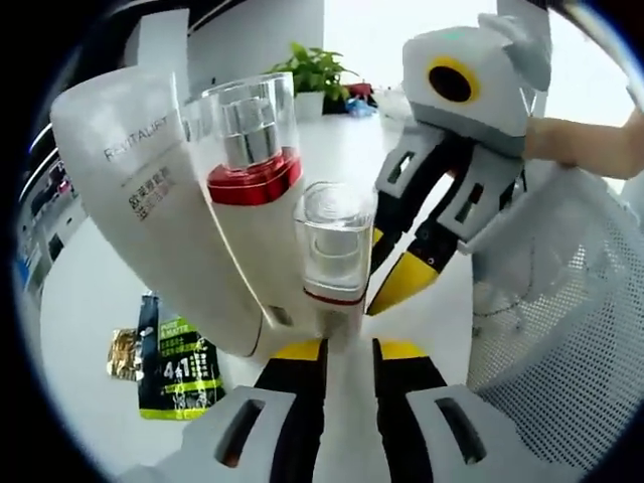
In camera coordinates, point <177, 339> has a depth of 0.138 meters.
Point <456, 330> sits 0.157 meters from the camera.
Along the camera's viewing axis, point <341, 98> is 0.801 meters out.
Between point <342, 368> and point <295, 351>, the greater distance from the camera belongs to point <342, 368>.
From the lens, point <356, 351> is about 0.149 meters away.
